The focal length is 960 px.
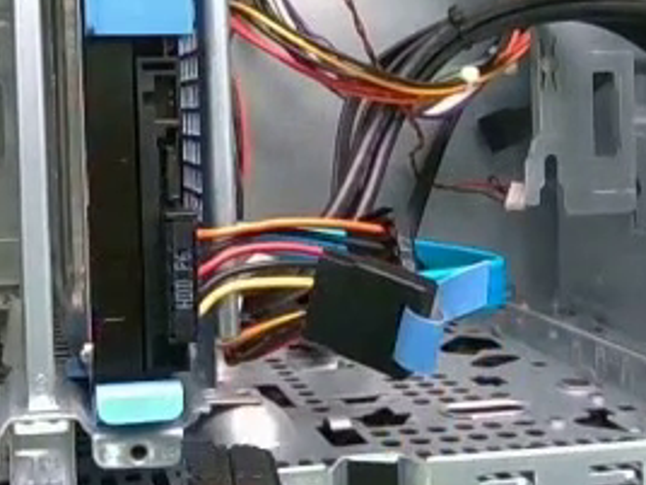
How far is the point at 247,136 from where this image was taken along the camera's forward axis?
0.34 m

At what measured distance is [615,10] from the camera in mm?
279

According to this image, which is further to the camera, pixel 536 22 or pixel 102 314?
pixel 536 22

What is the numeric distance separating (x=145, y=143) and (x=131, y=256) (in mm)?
22

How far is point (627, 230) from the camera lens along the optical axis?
33.4 cm

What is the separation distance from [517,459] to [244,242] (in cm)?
6.6

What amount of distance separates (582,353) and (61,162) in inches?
6.86

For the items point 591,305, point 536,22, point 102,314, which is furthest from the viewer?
point 591,305

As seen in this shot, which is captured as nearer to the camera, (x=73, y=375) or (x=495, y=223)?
(x=73, y=375)

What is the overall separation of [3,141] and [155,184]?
0.515 feet

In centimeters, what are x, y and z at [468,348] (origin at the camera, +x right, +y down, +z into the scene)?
(4.6, 3.4, 33.4)

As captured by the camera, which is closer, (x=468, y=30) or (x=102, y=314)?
(x=102, y=314)

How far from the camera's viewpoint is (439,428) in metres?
0.25

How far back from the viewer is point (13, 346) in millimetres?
237

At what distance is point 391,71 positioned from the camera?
11.95 inches

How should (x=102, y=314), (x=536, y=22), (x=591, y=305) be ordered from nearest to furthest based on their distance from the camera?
(x=102, y=314), (x=536, y=22), (x=591, y=305)

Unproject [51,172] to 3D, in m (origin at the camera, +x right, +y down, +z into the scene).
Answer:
(-0.053, -0.013, 0.184)

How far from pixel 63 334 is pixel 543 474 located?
9.7 cm

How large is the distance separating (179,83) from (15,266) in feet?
0.54

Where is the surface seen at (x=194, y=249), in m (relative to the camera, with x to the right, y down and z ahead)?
(-0.024, 0.001, 0.180)

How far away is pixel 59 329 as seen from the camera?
194 mm

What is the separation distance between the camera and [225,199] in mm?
195

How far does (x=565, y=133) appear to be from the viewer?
317mm
